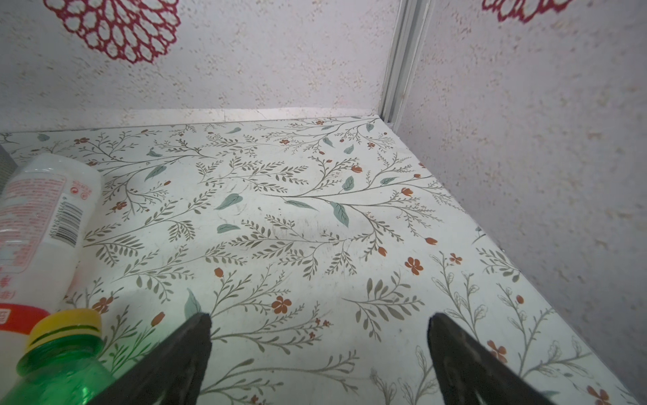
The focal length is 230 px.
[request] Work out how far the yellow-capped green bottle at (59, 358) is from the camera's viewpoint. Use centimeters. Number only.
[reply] 12.4
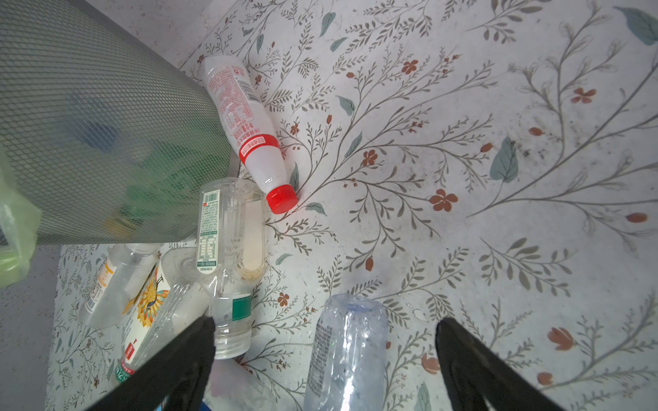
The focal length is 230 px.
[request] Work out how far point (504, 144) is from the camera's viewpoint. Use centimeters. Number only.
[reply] 17.3
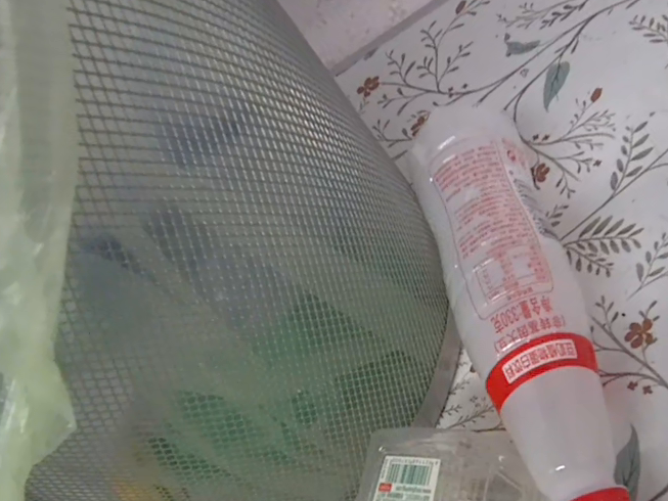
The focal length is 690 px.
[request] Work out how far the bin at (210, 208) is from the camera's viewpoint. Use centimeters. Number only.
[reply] 23.4
